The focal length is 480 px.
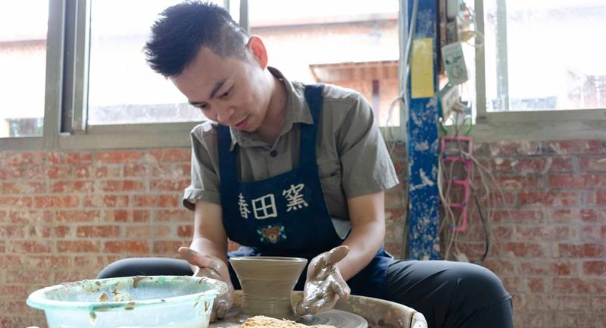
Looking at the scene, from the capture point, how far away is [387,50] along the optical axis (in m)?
2.33

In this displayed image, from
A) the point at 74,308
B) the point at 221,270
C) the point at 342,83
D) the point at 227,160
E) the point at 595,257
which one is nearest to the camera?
the point at 74,308

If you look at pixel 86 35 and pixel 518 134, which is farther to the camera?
pixel 86 35

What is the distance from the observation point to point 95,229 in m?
2.29

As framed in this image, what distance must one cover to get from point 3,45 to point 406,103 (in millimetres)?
2162

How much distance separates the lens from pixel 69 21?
2.45 m

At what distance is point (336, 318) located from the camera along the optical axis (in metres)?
0.89

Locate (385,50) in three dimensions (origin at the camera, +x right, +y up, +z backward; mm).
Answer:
(396, 548, -2324)

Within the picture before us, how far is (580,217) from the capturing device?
191cm

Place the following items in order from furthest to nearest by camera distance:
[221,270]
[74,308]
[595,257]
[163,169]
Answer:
[163,169] > [595,257] > [221,270] > [74,308]

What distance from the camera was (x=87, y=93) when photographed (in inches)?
96.0

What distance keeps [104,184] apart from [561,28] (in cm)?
219

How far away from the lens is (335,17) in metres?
2.37

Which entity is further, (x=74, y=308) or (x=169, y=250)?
(x=169, y=250)

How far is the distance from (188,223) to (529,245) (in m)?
1.45

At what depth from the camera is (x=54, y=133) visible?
2.37 m

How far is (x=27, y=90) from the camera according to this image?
2512 mm

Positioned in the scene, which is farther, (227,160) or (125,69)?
(125,69)

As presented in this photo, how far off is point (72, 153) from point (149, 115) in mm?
408

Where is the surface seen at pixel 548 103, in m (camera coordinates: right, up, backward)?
(1.05, 0.26, -2.06)

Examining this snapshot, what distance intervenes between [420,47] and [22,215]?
2.02m

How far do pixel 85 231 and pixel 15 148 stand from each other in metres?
0.57

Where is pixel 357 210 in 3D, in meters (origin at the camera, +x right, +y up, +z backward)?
(0.15, -0.13, -1.32)
